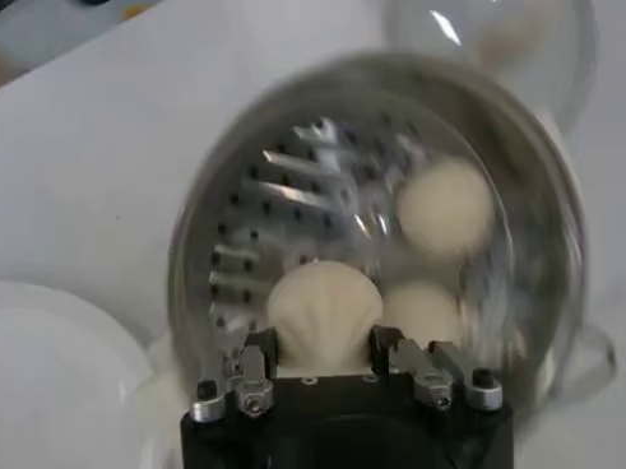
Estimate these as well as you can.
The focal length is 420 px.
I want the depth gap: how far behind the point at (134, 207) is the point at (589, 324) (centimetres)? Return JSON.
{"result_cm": 16.1}
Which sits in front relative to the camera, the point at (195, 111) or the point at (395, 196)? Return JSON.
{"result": "point at (395, 196)"}
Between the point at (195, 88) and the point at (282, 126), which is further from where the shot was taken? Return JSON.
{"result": "point at (195, 88)"}
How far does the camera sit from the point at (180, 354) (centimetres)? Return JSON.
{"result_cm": 27.3}
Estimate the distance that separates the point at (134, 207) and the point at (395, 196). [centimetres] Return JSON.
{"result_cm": 26.5}
